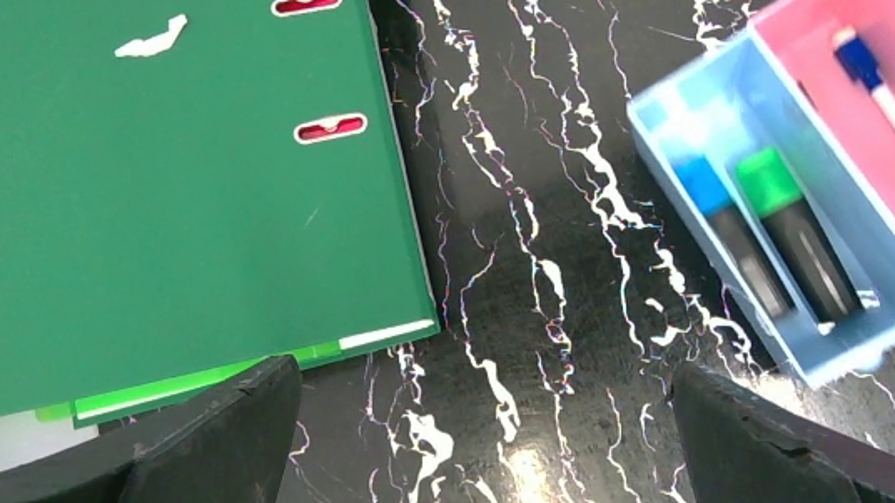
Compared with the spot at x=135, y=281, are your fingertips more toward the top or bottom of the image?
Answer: The fingertips are nearer the bottom of the image than the spot at x=135, y=281.
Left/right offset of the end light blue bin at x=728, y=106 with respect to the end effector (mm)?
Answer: That's 140 mm right.
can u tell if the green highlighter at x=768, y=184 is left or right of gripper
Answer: I'd say right.
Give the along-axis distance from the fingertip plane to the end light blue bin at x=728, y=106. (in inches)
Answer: Looks like 9.9 in.
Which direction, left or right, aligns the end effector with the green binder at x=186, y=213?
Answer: Easy: left.
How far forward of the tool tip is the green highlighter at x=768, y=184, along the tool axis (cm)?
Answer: 19.5 cm ahead.
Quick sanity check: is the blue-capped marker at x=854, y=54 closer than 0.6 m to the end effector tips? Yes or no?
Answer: Yes
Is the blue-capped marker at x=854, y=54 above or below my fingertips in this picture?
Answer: The blue-capped marker at x=854, y=54 appears above the fingertips in the picture.
